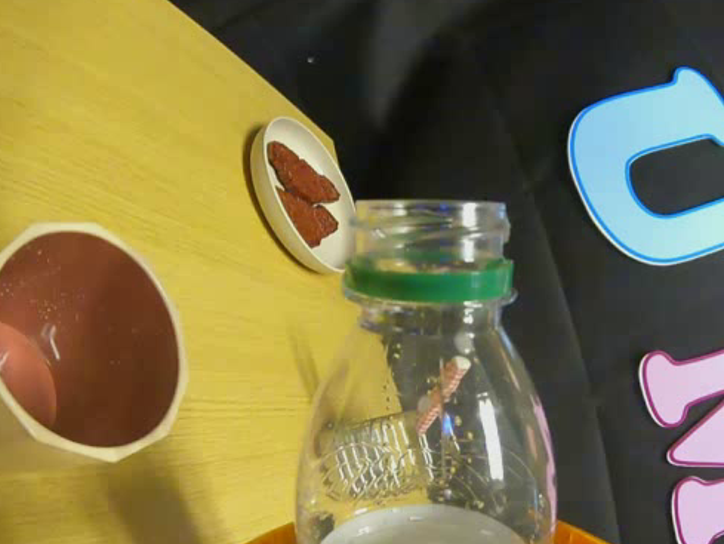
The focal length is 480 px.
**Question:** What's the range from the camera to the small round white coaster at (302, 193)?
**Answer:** Roughly 59.1 centimeters.

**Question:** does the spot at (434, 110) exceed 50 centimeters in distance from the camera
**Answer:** Yes.

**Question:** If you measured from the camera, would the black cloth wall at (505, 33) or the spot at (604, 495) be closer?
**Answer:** The spot at (604, 495).

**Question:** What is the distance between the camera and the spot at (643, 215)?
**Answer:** Roughly 57.0 centimeters.

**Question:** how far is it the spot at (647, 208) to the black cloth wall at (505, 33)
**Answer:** Roughly 44.4 centimeters.

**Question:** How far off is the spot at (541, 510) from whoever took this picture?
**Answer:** Roughly 8.6 centimeters.

